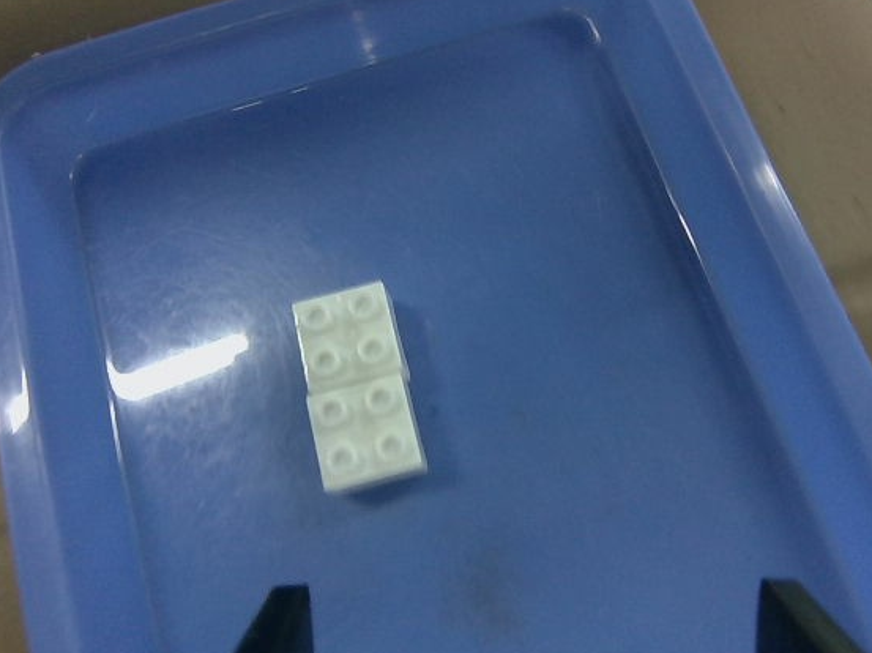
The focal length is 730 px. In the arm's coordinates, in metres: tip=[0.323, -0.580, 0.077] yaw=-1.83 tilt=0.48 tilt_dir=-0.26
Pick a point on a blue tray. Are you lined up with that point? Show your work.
Blue tray: at (510, 139)
Going straight down, the gripper lands at: (516, 605)
Offset right in the image ≈ 0.003 m
Offset up in the image ≈ 0.171 m
Image right, in the arm's axes = (cos(yaw), sin(yaw)) = (cos(-1.83), sin(-1.83)) = (-0.256, -0.967)
Image up, in the arm's axes = (-sin(yaw), cos(yaw)) = (0.967, -0.256)
Move = offset right × image right + offset up × image up = 0.003 × (-0.256, -0.967) + 0.171 × (0.967, -0.256) = (0.165, -0.047) m
Target = tip + move = (0.323, -0.580) + (0.165, -0.047) = (0.488, -0.627) m
Distance to move = √(0.165² + (-0.047)²) = 0.172 m
Lined up (within 0.02 m)? 0.172 ≥ 0.02, so no
